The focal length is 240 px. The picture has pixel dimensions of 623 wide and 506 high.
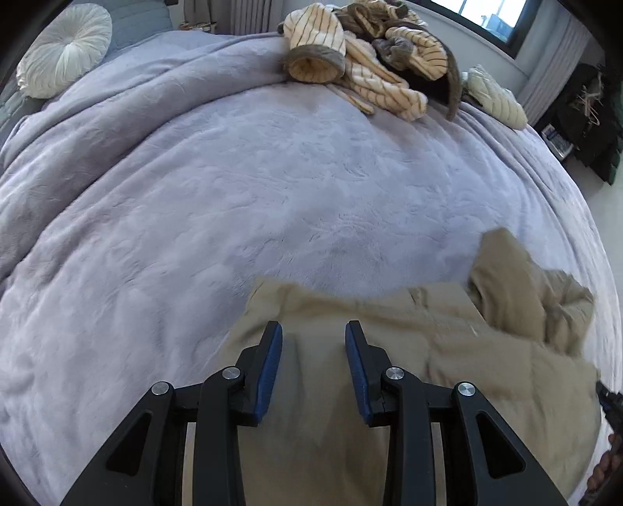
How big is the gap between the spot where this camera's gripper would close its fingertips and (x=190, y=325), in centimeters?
9.9

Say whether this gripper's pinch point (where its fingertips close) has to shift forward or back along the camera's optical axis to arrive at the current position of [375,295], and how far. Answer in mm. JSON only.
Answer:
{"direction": "forward", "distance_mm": 57}

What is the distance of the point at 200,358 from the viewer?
15.3 cm

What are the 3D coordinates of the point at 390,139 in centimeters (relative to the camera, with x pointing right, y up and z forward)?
(11.3, 18.3, 30.4)

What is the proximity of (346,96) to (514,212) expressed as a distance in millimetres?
349

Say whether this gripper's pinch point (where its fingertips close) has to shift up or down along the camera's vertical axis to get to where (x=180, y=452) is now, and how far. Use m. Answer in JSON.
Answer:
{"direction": "down", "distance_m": 0.024}

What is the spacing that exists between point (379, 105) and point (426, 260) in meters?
0.297

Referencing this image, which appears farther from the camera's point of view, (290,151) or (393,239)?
(290,151)

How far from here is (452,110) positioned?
36.9 centimetres

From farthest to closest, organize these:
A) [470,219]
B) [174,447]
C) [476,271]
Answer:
[470,219]
[476,271]
[174,447]

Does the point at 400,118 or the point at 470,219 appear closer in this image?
the point at 470,219

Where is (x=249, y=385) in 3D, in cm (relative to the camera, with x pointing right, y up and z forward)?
(-2.1, -4.0, 7.1)

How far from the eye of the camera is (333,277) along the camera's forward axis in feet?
0.626

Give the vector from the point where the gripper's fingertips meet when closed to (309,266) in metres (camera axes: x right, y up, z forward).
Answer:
(-0.003, 0.033, 0.062)

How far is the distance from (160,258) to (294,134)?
0.222 metres

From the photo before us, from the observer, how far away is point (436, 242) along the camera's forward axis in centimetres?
22.5

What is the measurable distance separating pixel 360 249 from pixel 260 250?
8.5 cm

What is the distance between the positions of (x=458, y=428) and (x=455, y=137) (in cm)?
48.2

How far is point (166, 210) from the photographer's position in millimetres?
206

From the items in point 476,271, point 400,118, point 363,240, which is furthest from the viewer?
point 400,118

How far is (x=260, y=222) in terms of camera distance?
210 millimetres

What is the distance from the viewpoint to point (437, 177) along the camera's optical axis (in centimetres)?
27.8

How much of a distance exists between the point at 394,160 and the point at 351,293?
7.83 inches

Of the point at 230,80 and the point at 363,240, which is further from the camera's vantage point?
the point at 230,80

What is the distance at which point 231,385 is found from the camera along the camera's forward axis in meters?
0.068

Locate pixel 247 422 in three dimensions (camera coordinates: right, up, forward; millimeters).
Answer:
(-20, -49, 61)

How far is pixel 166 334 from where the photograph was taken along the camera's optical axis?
15.7 centimetres
